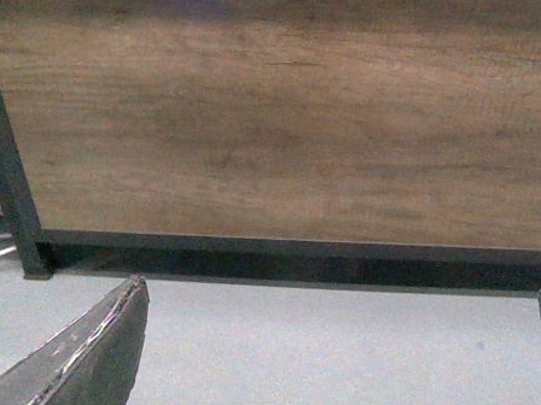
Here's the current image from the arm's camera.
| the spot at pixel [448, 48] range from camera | 562 mm |
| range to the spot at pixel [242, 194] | 718 mm |
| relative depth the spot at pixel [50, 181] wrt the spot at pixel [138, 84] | 108 mm |
